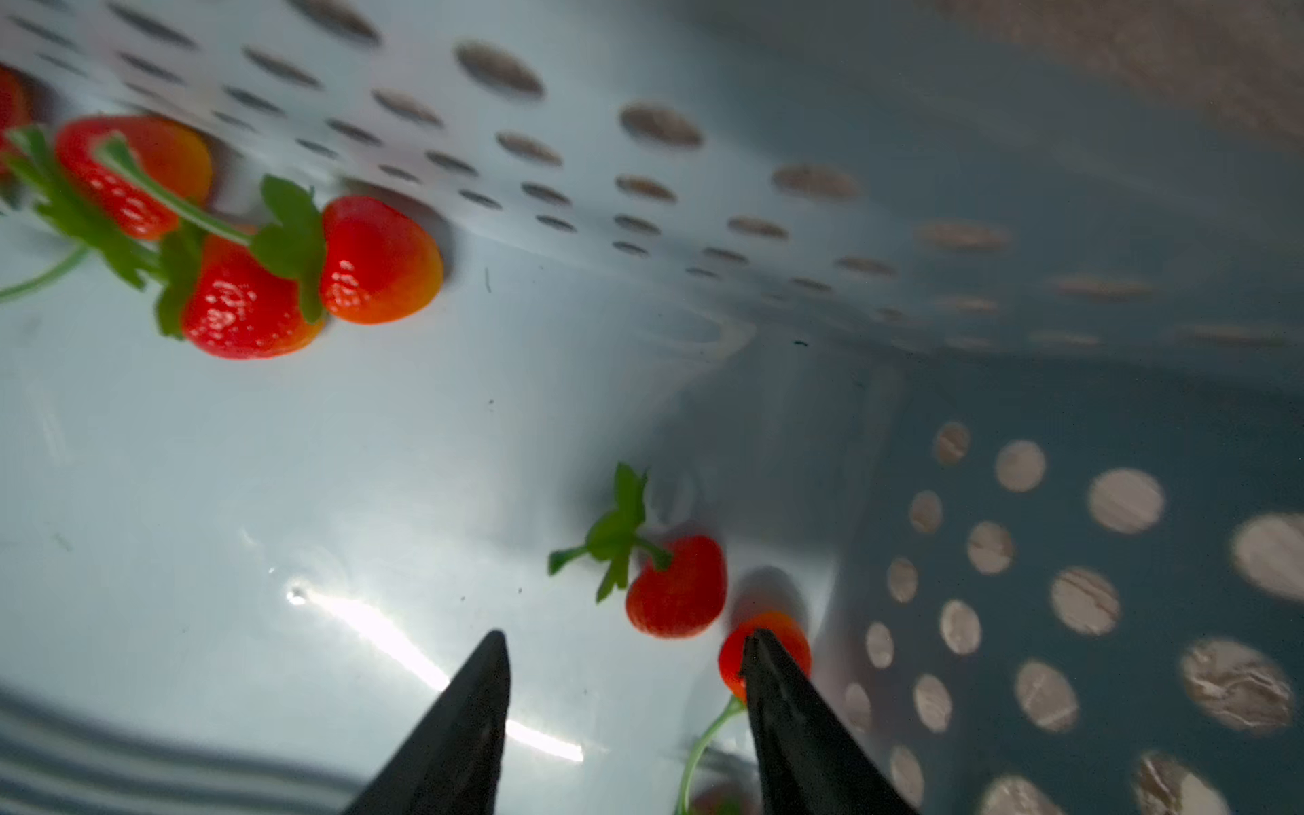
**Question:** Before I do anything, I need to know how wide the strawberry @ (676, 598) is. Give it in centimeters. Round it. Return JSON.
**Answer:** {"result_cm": 2}

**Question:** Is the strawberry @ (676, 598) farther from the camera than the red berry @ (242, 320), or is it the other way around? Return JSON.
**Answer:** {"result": "strawberry"}

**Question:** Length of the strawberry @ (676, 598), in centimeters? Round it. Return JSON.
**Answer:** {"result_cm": 3}

